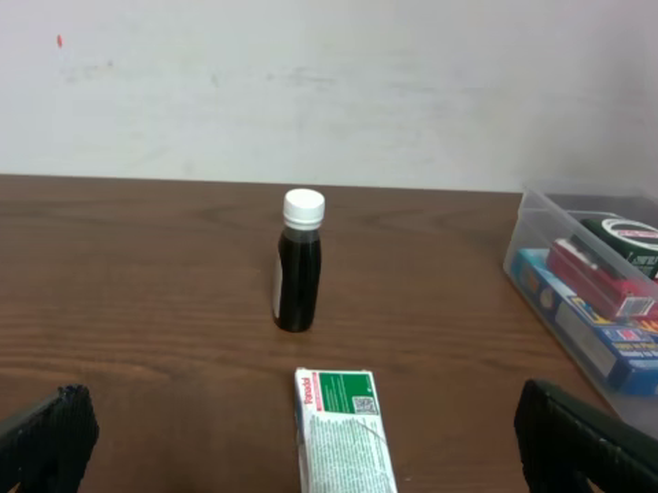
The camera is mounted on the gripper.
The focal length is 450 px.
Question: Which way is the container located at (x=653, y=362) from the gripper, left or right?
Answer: right

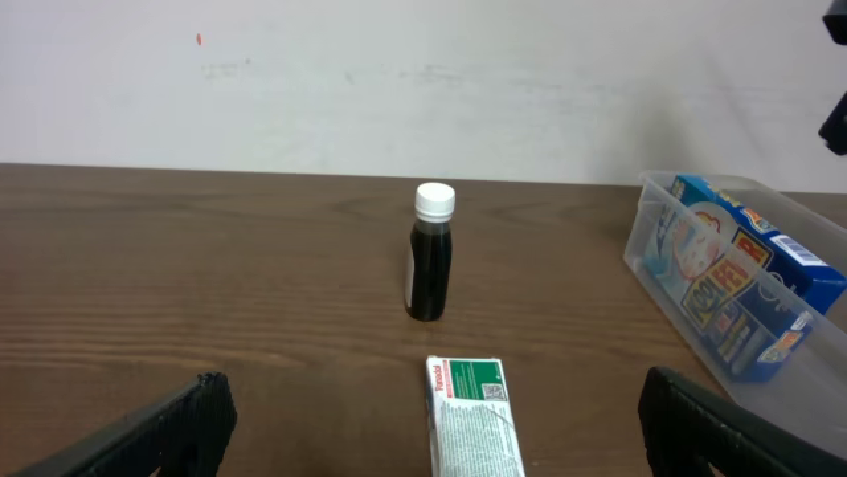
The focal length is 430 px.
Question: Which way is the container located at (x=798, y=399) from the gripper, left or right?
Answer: right

